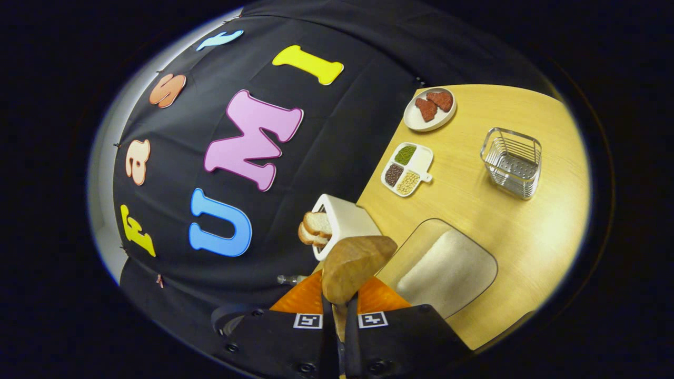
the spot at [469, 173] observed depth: 28.0 centimetres.
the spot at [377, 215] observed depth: 51.3 centimetres.
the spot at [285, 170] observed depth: 59.6 centimetres.
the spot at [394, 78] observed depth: 60.0 centimetres.
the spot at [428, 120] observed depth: 41.9 centimetres.
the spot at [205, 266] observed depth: 58.4 centimetres.
